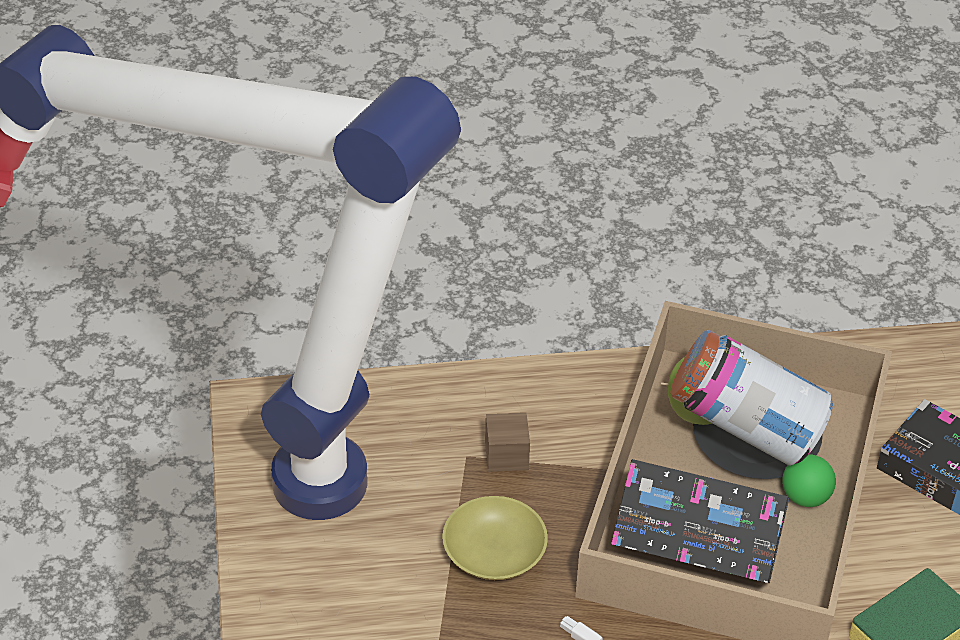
Let me know the depth of the bowl seen at (495, 537). 2.13 meters
Let me know the depth of the ball seen at (809, 481). 2.13 meters
Let me know the depth of the plug seen at (579, 630). 2.04 meters
Let me know the depth of the box seen at (700, 520). 2.05 meters
